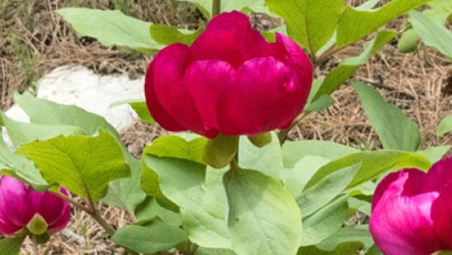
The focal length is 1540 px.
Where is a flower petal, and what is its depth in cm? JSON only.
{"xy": [404, 216], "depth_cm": 91.0}
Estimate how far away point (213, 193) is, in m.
1.042
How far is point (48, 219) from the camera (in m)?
1.432
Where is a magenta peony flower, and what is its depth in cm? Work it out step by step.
Position in the image: (228, 80)
Endpoints: (144, 89), (312, 73)
Size in pixels = sqrt((312 - 144)^2 + (89 - 73)^2) = 169 px
Physical size ≈ 10.8 cm
Distance from the camera = focal length * physical size / size in pixels = 1540 * 10.8 / 169 = 98.4 cm
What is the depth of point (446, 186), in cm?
88.8
